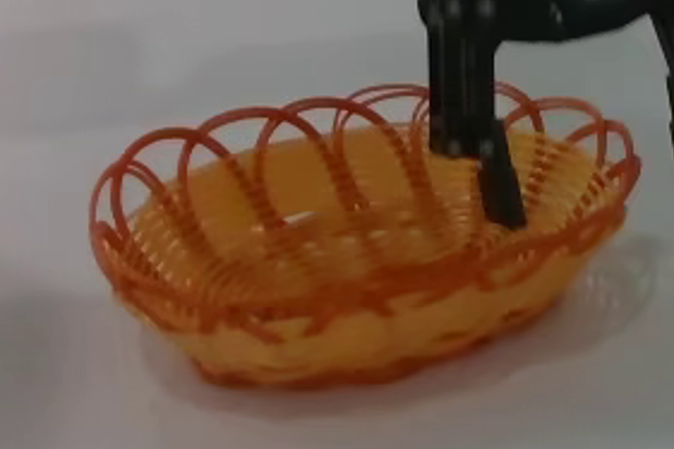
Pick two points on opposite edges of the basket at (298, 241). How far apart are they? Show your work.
Physical size ≈ 16.1 cm
Opposite edges: (108, 280), (628, 193)
Size in pixels = √((628 - 108)² + (280 - 193)²) = 527 px
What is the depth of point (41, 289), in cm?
48.7
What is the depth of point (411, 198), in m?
0.52
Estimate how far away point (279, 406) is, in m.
0.43
